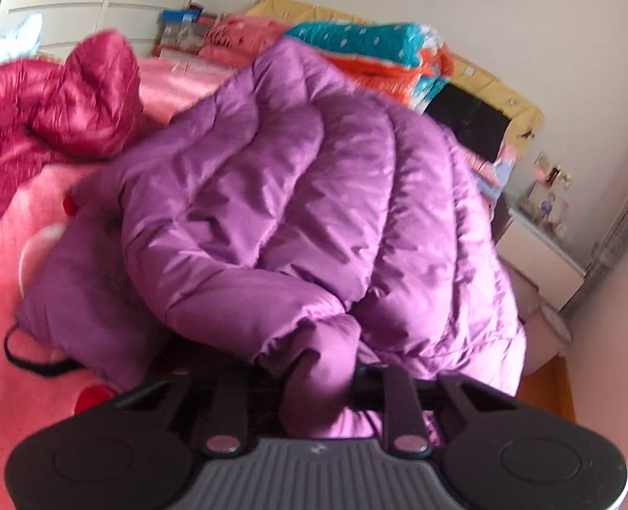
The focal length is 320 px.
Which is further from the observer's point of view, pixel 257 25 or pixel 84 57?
pixel 257 25

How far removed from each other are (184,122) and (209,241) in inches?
6.71

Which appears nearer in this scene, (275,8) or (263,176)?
(263,176)

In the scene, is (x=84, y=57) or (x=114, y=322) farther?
(x=84, y=57)

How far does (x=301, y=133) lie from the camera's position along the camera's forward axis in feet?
0.72

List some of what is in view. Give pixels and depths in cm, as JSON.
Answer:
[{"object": "purple quilted puffer jacket", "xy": [298, 199], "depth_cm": 17.3}]

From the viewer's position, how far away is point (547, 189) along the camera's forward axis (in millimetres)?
1338

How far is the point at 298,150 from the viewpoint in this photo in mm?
202

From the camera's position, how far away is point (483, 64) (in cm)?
128.2

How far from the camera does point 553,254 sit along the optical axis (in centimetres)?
111.2

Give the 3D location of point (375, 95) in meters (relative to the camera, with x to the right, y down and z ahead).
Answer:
(0.060, -0.158, 0.284)

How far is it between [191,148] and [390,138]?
146 millimetres

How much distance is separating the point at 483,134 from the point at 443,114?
18.6 cm

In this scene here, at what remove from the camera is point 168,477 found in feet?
0.15

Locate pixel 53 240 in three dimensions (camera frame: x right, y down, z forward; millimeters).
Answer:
(-229, -18, 214)

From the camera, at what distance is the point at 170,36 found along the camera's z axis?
1725mm

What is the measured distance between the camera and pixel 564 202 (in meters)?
1.31
